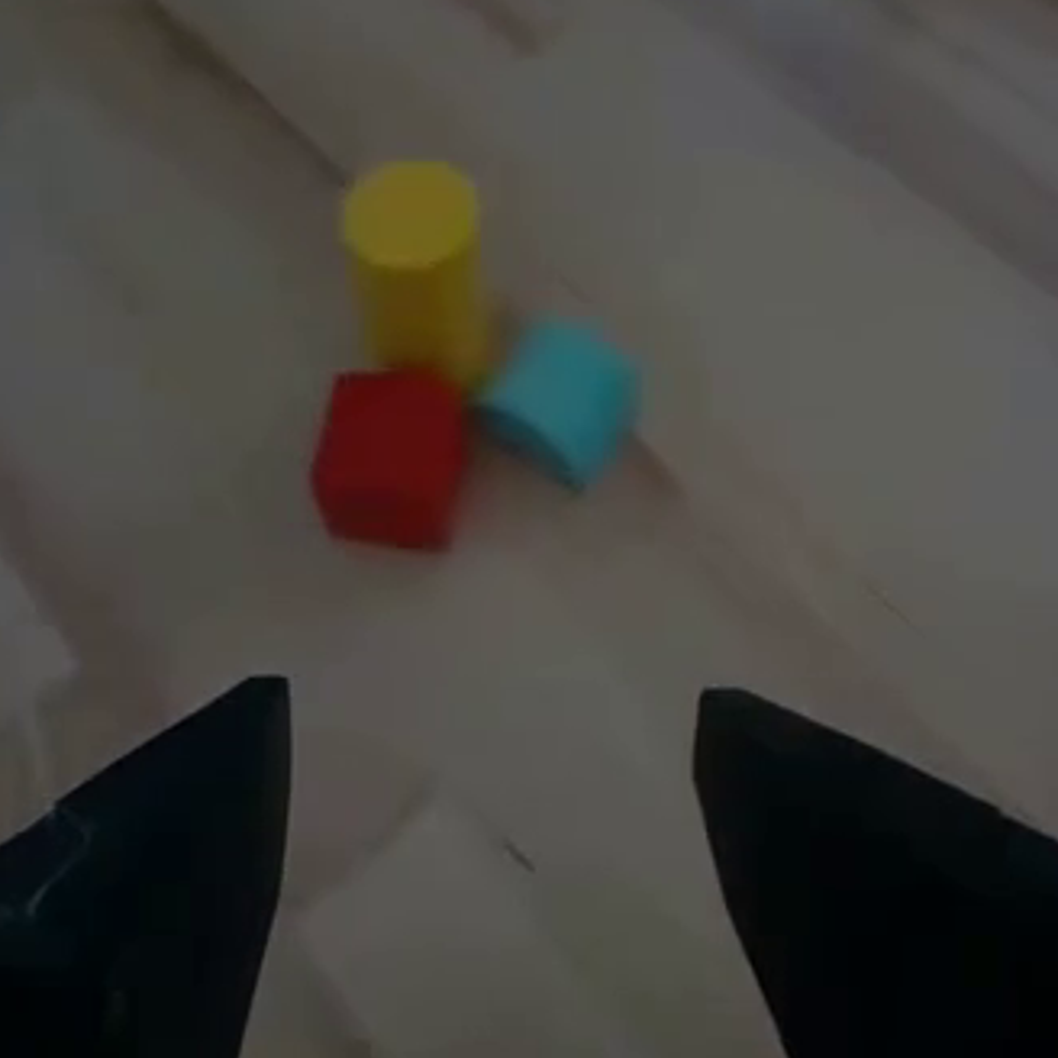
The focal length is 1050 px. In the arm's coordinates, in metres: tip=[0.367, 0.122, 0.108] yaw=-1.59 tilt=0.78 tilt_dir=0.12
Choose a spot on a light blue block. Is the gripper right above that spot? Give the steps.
Light blue block: at (566, 398)
Going straight down, the gripper lands at: (534, 867)
Error right in the picture ≈ 0.012 m
Error up in the picture ≈ 0.105 m
Picture right, in the arm's axes = (cos(yaw), sin(yaw)) = (cos(-1.59), sin(-1.59)) = (-0.019, -1.000)
Picture up, in the arm's axes = (-sin(yaw), cos(yaw)) = (1.000, -0.019)
Move = error right · picture right + error up · picture up = 0.012 · (-0.019, -1.000) + 0.105 · (1.000, -0.019) = (0.105, -0.014) m
Goal = tip + move = (0.367, 0.122) + (0.105, -0.014) = (0.472, 0.108) m
Length of the move = √(0.105² + (-0.014)²) = 0.106 m
Lined up (within 0.02 m)? 0.106 ≥ 0.02, so no
